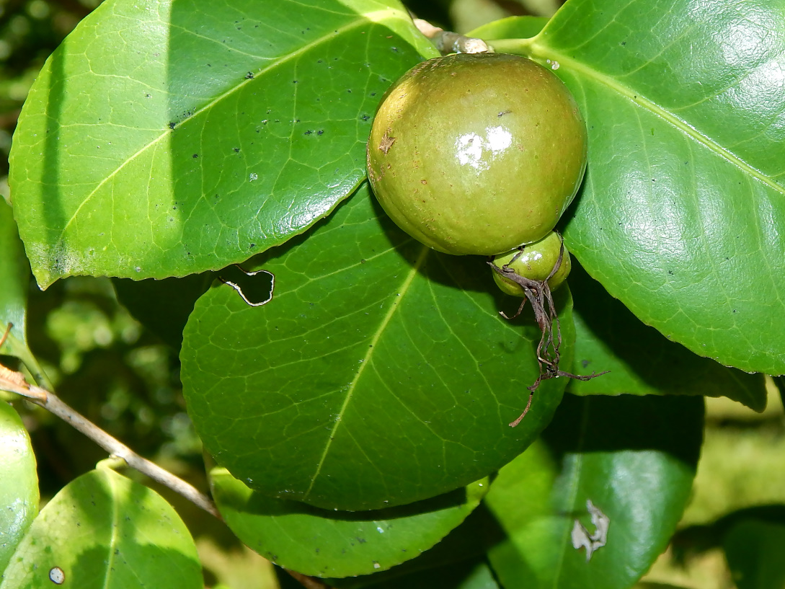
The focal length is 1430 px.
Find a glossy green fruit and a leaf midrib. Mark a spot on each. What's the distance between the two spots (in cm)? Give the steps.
Glossy green fruit: pixel (477, 153), depth ≈ 22.1 cm
Leaf midrib: pixel (728, 156), depth ≈ 23.8 cm
Gap across the image ≈ 4.1 cm
Depth gap = 23.8 - 22.1 = 1.7 cm
Distance = √(gap across the image² + depth gap²) = √(4.1² + 1.7²) = 4.4 cm
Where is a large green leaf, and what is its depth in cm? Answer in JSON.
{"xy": [760, 169], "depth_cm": 23.8}
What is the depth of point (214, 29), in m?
0.24
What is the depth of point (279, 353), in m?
0.26
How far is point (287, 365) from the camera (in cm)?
25.5
